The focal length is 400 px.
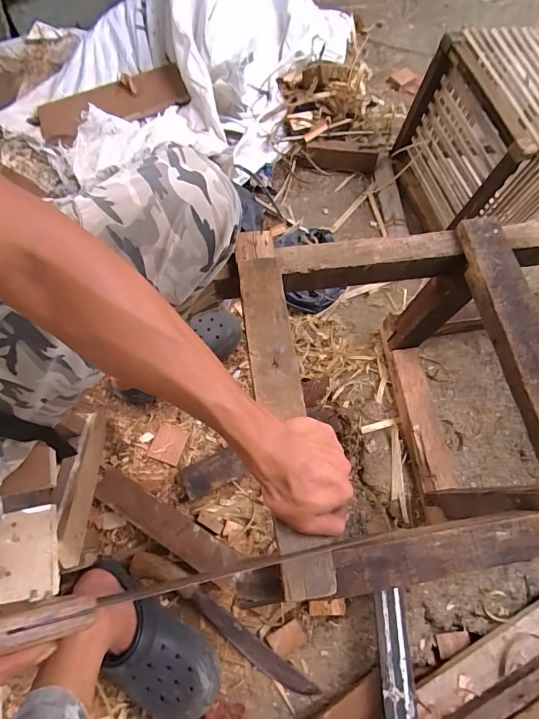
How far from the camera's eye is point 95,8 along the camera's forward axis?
1.11 meters

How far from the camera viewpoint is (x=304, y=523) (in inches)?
14.31

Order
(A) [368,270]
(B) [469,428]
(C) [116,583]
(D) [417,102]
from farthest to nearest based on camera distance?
(D) [417,102] → (B) [469,428] → (C) [116,583] → (A) [368,270]

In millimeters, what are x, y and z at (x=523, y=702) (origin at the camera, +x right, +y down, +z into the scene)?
(385, 519, 600)

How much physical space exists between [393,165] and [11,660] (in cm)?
113.0

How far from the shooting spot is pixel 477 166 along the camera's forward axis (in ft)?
3.33

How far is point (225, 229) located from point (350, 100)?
861mm

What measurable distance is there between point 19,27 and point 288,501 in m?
1.47

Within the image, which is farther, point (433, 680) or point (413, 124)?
point (413, 124)

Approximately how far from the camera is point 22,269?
24.9 cm

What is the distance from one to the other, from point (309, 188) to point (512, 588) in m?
0.96

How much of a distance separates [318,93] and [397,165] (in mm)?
285

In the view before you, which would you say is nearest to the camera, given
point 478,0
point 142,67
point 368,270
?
point 368,270

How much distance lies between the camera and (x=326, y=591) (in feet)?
1.21

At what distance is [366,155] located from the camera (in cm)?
101.9

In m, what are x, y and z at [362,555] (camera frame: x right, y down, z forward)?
(0.095, 0.201, 0.408)

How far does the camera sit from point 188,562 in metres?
0.66

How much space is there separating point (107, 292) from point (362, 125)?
1.05m

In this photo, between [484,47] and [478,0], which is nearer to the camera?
[484,47]

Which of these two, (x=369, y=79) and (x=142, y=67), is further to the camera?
(x=369, y=79)

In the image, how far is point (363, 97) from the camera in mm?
1040

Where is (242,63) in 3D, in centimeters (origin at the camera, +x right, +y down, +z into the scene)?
(-6.5, -70.3, 94.3)

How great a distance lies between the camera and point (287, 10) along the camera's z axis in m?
1.10
